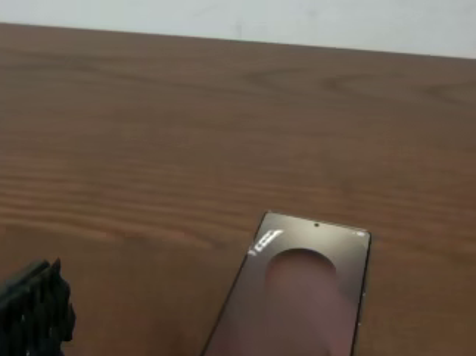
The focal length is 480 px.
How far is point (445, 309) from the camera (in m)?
0.29
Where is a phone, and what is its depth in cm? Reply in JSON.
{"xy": [280, 343], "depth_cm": 26.1}
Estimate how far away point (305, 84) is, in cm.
52.1
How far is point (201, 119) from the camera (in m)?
0.45
